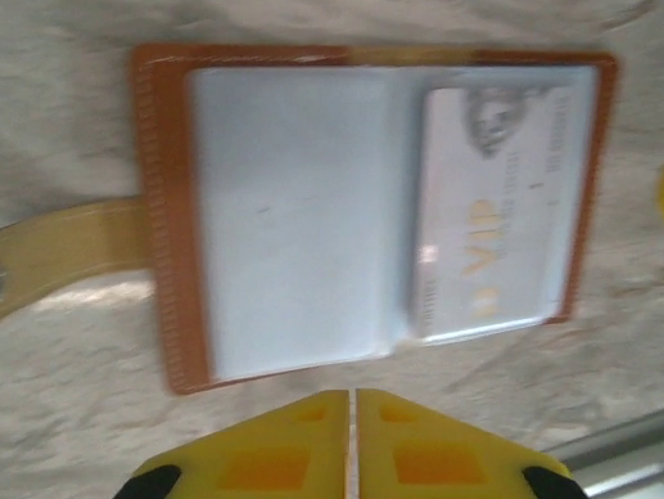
**I'd like the distance from the camera to the point at column 507, row 414.
1. 127 millimetres
2. 412 millimetres
3. 228 millimetres**
3

**Pick the farther one: the point at column 93, row 19 or the point at column 10, row 387.
1. the point at column 10, row 387
2. the point at column 93, row 19**
1

**Give me the range from the camera to the point at column 645, row 491.
1. 2988 millimetres
2. 1379 millimetres
3. 294 millimetres
4. 636 millimetres**
3

**depth of the point at column 145, row 308
1. 542 millimetres
2. 291 millimetres
3. 1009 millimetres
4. 157 millimetres**
4

**Tell me the distance between the point at column 507, row 414 and the point at column 10, row 387.
1. 357 millimetres
2. 1215 millimetres
3. 194 millimetres
4. 659 millimetres**
3

